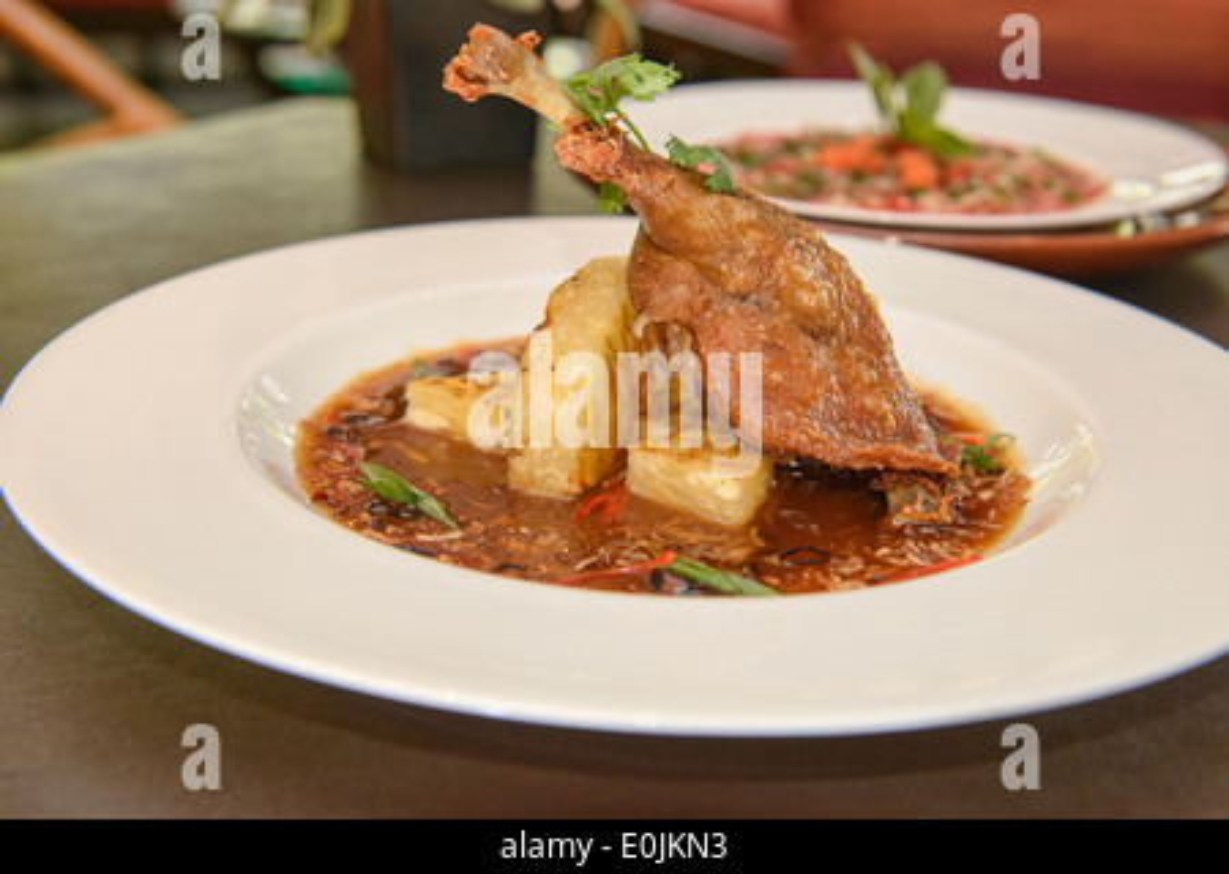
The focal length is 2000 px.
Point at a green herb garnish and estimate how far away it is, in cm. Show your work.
Position in the image: (643, 91)
Endpoints: (596, 69), (716, 192)
Size in pixels = √((716 − 596)² + (192 − 69)²) = 172 px
Physical size ≈ 4.2 cm
Depth = focal length × physical size / size in pixels = 2000 × 4.2 / 172 = 48.8 cm
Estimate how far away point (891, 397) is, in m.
0.503
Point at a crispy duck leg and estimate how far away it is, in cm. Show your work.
Position in the image: (736, 282)
Endpoints: (473, 31), (954, 473)
Size in pixels = √((954 − 473)² + (473 − 31)²) = 653 px
Physical size ≈ 16.1 cm
Depth = focal length × physical size / size in pixels = 2000 × 16.1 / 653 = 49.3 cm
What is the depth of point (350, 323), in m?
0.590
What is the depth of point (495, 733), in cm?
41.2
